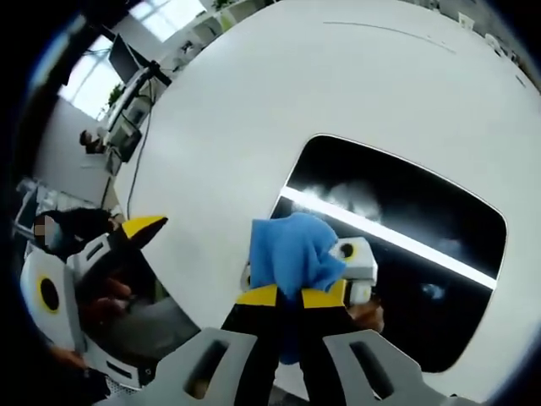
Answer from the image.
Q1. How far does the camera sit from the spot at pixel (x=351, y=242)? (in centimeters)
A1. 12.3 centimeters

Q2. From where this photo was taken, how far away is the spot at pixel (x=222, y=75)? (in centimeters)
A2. 27.4 centimeters

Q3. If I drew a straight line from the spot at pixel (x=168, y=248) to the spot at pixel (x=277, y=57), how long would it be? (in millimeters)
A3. 344 millimeters

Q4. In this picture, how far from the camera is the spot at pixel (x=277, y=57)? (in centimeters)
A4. 22.9 centimeters

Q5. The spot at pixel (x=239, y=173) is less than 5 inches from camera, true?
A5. Nope

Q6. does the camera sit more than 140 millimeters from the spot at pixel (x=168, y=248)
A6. Yep

